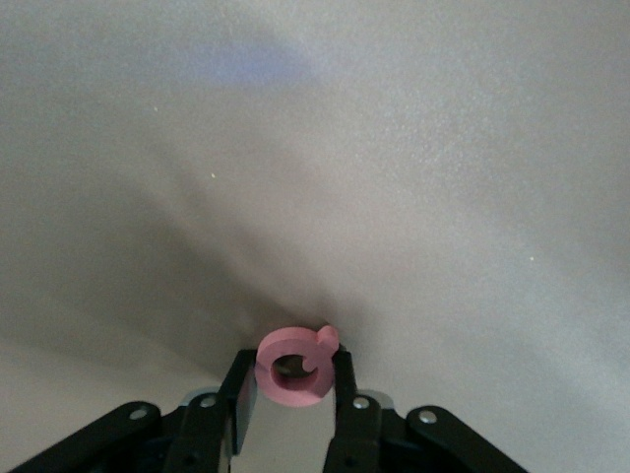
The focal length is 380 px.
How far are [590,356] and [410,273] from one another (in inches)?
3.50

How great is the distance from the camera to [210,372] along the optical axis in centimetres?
15.5

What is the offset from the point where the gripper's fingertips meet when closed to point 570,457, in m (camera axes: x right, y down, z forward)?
(0.128, 0.039, 0.013)

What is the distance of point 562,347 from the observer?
0.158m

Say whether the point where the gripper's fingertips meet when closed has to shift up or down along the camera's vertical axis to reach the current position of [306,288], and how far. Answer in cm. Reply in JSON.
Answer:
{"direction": "up", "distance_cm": 4.4}

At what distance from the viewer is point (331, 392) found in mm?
160

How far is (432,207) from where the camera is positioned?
0.449 feet

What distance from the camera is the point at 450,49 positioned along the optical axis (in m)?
0.120

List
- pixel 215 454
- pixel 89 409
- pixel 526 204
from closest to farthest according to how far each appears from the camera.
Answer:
pixel 215 454 < pixel 526 204 < pixel 89 409

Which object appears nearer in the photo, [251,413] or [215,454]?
[215,454]

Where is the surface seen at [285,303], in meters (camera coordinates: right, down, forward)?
(-0.012, 0.024, 0.147)

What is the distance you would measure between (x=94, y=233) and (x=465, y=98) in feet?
0.446

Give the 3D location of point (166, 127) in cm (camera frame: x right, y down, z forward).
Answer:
(-5.0, -3.7, 12.5)

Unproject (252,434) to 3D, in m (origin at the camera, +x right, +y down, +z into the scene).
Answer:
(-0.029, 0.084, 0.166)

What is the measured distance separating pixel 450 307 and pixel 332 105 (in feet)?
0.291

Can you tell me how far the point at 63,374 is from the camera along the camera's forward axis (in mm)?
153

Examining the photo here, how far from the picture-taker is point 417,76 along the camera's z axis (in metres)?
0.123

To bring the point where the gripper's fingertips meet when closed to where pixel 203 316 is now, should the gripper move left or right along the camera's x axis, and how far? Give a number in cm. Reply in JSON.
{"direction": "left", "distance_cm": 3.4}

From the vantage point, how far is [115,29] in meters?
0.115

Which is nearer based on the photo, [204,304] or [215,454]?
[215,454]

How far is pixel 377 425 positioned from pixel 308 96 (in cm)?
10.3

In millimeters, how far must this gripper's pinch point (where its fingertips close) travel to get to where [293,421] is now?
16

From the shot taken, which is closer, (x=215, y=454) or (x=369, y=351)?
(x=215, y=454)

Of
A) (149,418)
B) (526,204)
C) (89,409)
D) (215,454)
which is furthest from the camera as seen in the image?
(89,409)

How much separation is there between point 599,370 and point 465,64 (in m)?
0.140

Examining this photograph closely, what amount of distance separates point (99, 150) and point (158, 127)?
2.2 cm

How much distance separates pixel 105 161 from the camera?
12.7 centimetres
